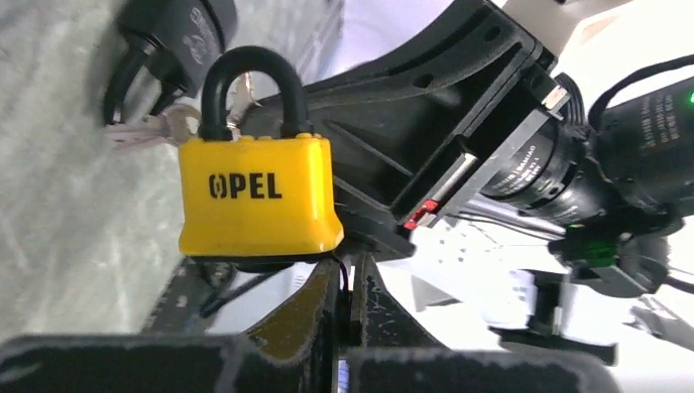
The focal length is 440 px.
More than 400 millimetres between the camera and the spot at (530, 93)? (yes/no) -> No.
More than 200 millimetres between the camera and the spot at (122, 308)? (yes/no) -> Yes.
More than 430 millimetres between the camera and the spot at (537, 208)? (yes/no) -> No.
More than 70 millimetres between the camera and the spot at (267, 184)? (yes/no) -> Yes.
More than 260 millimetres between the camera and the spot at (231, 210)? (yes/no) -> No.
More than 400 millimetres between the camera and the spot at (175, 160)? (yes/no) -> No.
